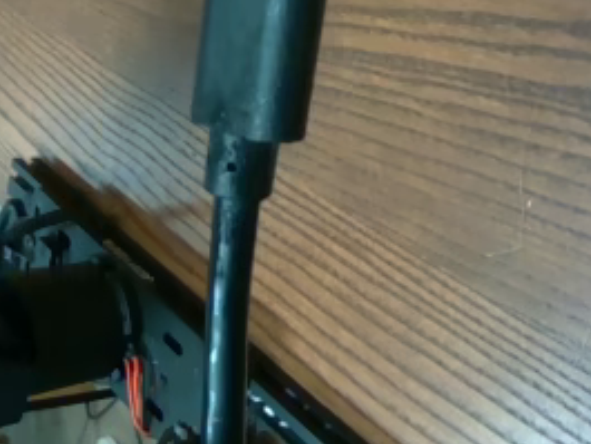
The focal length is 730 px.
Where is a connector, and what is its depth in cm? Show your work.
Pixel: (264, 14)
Opposite edges: (209, 0), (324, 15)
Size in the image = sqrt((324 - 209)**2 + (15 - 0)**2) = 116 px
Real size ~ 1.2 cm
Depth = focal length * real size / size in the image = 730 * 1.2 / 116 = 7.6 cm
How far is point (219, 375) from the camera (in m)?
0.083
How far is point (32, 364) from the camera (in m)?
0.330
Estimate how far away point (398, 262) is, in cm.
28.9
